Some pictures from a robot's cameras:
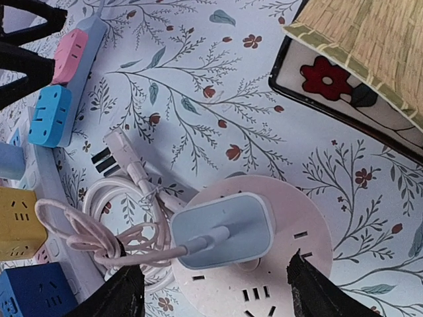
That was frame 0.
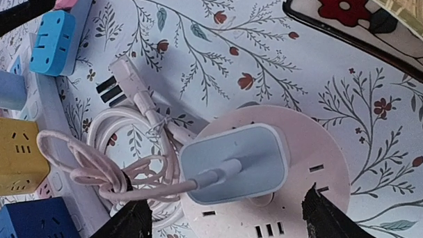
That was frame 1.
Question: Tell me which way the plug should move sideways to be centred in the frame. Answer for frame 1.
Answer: Right

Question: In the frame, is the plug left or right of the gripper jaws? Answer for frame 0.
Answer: Left

